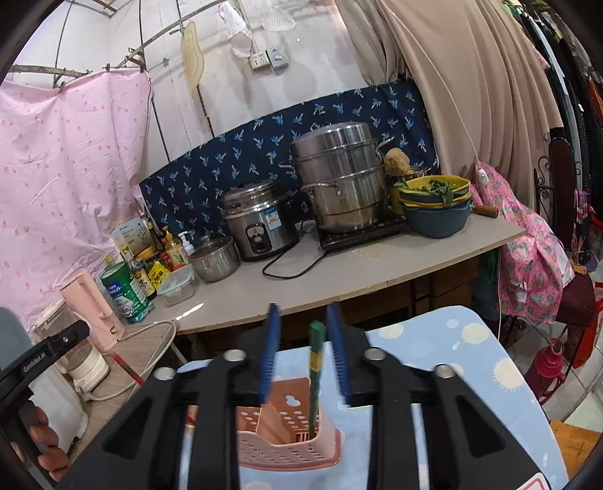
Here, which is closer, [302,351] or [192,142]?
[302,351]

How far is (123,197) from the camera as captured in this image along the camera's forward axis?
0.850 m

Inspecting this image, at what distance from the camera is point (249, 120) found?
98.1 centimetres

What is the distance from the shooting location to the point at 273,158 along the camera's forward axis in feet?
3.120

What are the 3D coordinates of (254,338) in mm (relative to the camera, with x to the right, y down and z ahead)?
(-20, 35, 90)

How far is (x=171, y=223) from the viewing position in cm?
108.6

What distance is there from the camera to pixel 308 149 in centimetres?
63.3

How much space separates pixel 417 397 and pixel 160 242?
3.715 feet

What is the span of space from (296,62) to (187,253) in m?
1.070

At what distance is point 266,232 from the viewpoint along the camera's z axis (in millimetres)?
787

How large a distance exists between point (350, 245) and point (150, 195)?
103.3cm

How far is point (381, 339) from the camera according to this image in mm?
396

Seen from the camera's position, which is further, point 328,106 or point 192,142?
point 192,142

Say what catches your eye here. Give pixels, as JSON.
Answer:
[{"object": "green stick", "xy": [315, 377]}]

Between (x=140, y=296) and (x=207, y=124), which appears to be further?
(x=207, y=124)

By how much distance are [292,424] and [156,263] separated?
86.5cm

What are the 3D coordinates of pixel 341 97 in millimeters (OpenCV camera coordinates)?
(165, -677, 840)

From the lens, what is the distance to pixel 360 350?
0.081 metres
